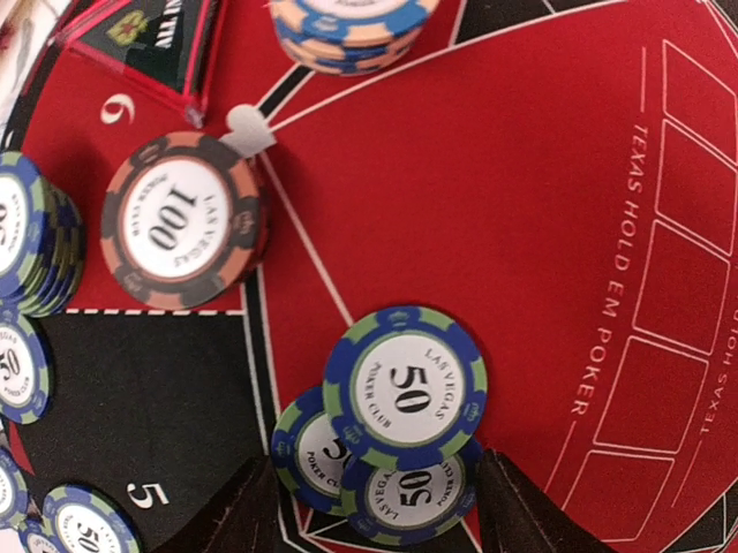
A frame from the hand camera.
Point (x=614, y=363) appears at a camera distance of 10.0 cm.
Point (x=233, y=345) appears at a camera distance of 9.4 cm.
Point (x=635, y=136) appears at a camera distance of 10.0 cm.
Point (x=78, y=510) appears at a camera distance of 8.7 cm.
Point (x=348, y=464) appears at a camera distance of 9.2 cm.
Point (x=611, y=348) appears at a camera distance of 10.0 cm.
